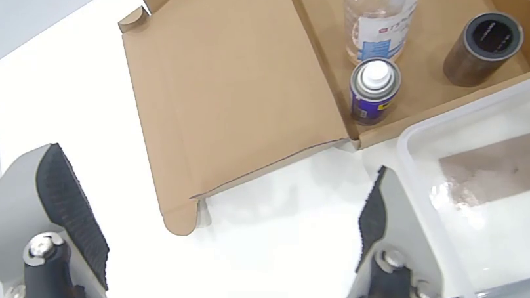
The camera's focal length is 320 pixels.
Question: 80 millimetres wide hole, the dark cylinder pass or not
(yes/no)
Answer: Yes.

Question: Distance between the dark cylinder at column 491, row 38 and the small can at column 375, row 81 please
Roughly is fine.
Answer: 137 millimetres.

